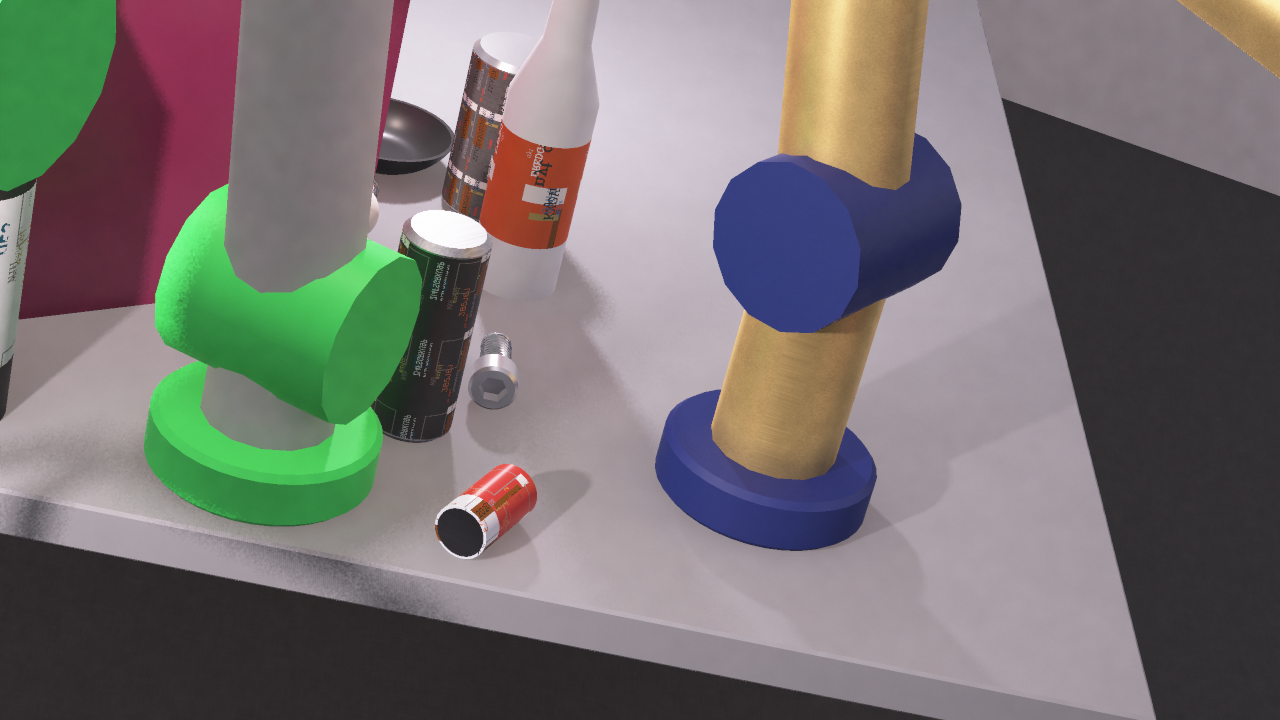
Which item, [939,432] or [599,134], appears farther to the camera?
[599,134]

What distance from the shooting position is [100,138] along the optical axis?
159.0 cm

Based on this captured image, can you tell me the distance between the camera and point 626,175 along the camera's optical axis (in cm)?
199.6

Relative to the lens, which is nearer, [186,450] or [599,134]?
[186,450]

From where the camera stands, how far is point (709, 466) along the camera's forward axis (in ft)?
5.230

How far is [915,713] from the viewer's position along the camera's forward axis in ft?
5.035

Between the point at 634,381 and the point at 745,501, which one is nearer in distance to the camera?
the point at 745,501

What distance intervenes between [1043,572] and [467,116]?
1.676 ft

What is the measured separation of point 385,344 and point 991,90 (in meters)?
0.947

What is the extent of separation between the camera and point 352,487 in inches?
59.59

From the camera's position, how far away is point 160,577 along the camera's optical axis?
295.9cm

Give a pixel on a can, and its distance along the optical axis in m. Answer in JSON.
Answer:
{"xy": [437, 326], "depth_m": 1.564}

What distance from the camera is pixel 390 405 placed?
5.229 ft

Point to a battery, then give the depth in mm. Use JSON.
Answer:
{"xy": [486, 511], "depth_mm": 1506}

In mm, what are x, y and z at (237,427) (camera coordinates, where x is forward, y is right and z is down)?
(1497, -224, 38)

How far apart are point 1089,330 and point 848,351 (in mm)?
2514

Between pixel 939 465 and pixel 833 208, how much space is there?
29.4 centimetres

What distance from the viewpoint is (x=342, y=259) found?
1447 millimetres

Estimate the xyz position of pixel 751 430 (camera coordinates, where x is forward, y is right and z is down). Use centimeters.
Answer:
(159.2, 6.6, 4.2)
